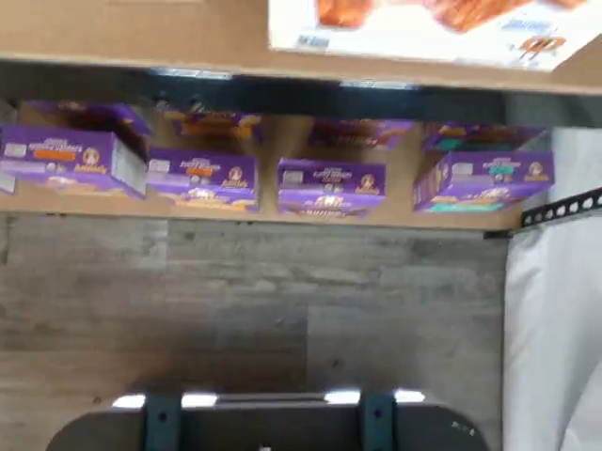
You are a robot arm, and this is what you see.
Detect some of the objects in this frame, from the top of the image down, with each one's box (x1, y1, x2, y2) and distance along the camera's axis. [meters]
- white cardboard box: [269, 0, 602, 71]; 0.247 m
- black metal shelf: [0, 60, 602, 127]; 0.315 m
- purple snack box: [27, 101, 152, 136]; 0.811 m
- purple snack box: [164, 109, 263, 143]; 0.866 m
- purple snack box: [309, 118, 413, 149]; 0.862 m
- purple snack box: [422, 122, 547, 151]; 0.868 m
- purple snack box: [0, 125, 147, 197]; 0.717 m
- white fabric sheet: [503, 130, 602, 451]; 0.960 m
- purple snack box: [148, 148, 258, 211]; 0.726 m
- purple snack box: [413, 151, 554, 212]; 0.749 m
- purple snack box: [277, 159, 386, 217]; 0.735 m

